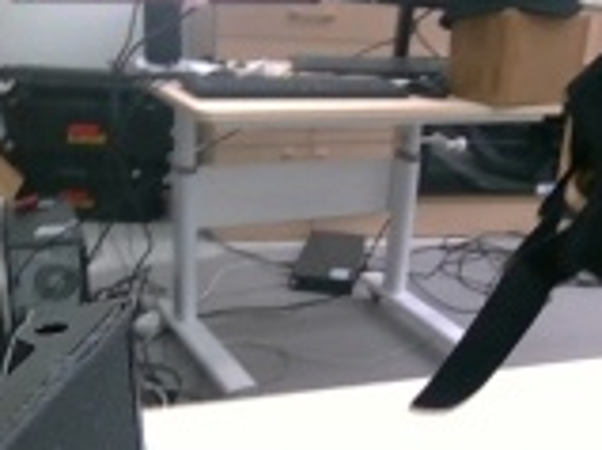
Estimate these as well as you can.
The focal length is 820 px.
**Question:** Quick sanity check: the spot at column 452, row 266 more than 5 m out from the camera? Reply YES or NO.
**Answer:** NO

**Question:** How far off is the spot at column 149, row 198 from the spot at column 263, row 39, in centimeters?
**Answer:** 67

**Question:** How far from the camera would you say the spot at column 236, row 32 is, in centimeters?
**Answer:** 257

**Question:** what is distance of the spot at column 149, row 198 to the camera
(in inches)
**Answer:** 112

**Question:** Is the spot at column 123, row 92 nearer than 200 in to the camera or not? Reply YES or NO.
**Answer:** YES

